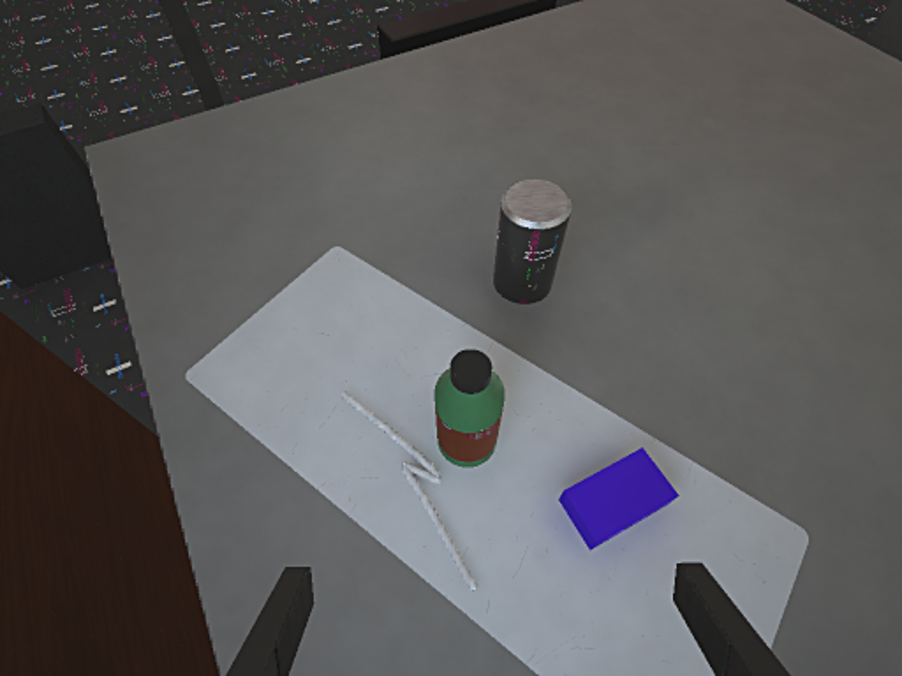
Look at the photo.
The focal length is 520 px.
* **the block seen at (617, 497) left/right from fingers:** right by 4.9 inches
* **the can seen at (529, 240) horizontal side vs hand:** right
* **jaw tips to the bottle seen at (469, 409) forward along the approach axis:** 9.0 inches
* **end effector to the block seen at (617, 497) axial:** 9.9 inches
